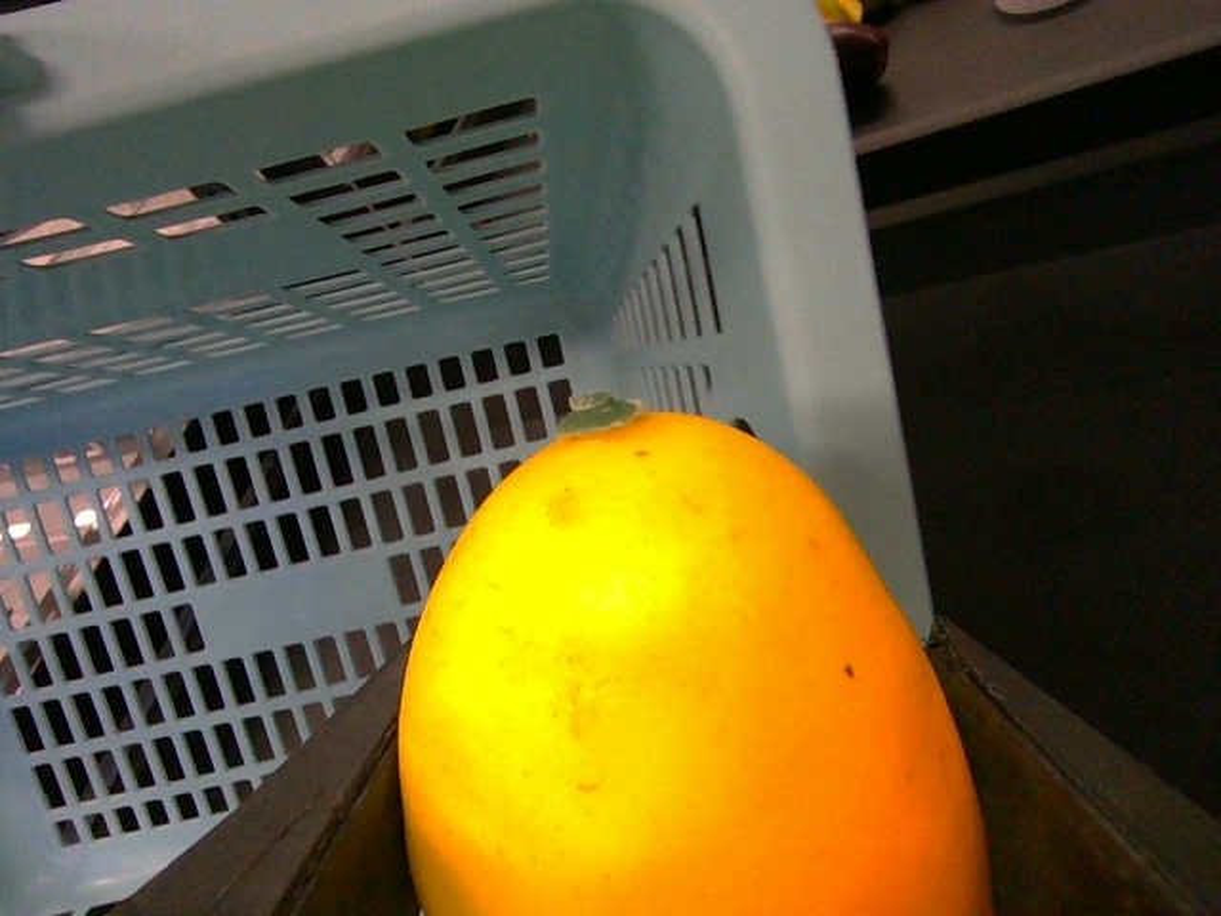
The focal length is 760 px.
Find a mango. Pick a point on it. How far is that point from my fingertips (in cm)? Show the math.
Where the fingertips would meet: at (671, 638), depth ≈ 10.0 cm
Mango: at (687, 689), depth ≈ 6.4 cm
Ahead = object depth − fingertip depth = 6.4 − 10.0 = -3.6 cm
Right of the fingertips ≈ -0.1 cm
Down from the fingertips ≈ -0.4 cm
Distance = √(ahead² + right² + down²) = √((-3.6)² + (-0.1)² + (-0.4)²) = 3.6 cm
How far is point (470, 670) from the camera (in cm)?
6.9
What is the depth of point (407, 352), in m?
0.30
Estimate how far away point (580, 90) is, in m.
0.13
